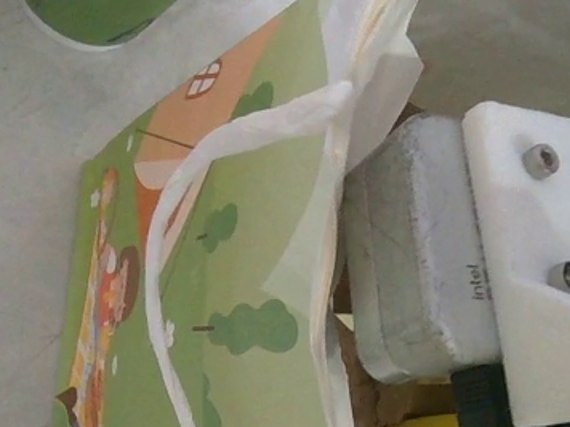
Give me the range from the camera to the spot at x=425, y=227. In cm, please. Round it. 9 cm
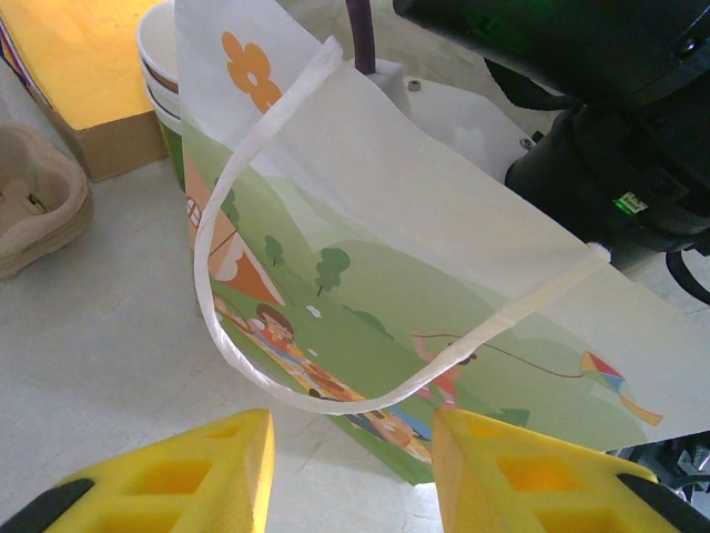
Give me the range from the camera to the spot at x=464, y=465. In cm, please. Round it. 7 cm
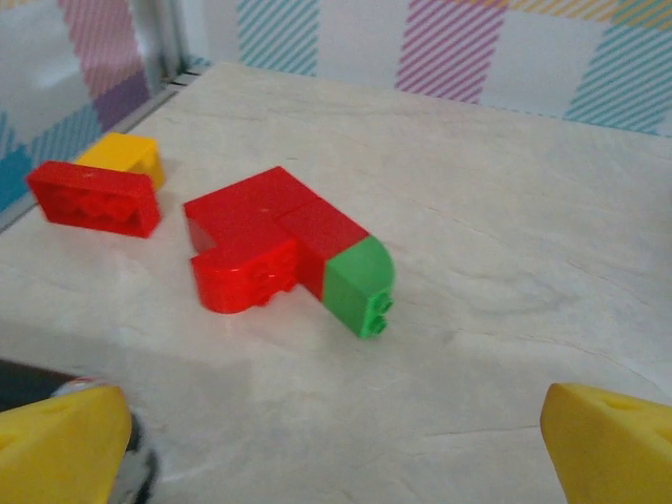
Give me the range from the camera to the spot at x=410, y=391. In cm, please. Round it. 18 cm
